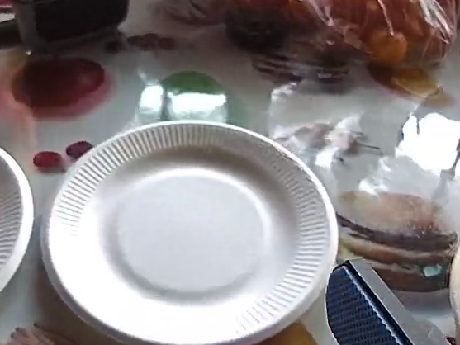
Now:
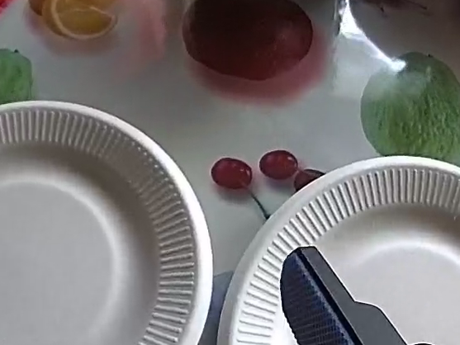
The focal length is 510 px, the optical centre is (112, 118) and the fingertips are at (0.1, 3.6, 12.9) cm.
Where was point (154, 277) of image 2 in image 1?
out of view
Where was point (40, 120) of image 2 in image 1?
out of view
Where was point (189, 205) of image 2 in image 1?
[15, 171]
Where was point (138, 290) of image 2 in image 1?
out of view
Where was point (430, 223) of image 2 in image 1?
[195, 158]
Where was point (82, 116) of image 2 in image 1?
out of view
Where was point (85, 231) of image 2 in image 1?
out of view
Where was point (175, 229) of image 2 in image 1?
[9, 192]
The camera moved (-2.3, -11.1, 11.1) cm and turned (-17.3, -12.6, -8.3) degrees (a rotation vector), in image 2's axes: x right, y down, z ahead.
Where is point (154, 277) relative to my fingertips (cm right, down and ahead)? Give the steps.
Match in image 1: out of view, so can't triangulate
Depth ≈ 21.6 cm
Right of the camera ≈ 1.8 cm
Down from the camera ≈ 7.0 cm
Offset = (right, down, depth) - fingertips = (1.8, 7.0, 21.6) - (0.1, 3.6, 12.9) = (1.7, 3.4, 8.7) cm
If I closed now, would that point be between the fingertips? no
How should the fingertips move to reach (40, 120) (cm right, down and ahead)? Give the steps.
Match in image 1: out of view, so can't triangulate
Depth ≈ 26.2 cm
Right of the camera = (x - centre x) × depth / focal length = (40 - 112) × 26.2 / 510 = -3.7 cm
Down from the camera = (y - centre y) × depth / focal length = (120 - 118) × 26.2 / 510 = 0.1 cm
Offset = (right, down, depth) - fingertips = (-3.7, 0.1, 26.2) - (0.1, 3.6, 12.9) = (-3.8, -3.5, 13.3) cm
If I closed now, would that point be between the fingertips? no
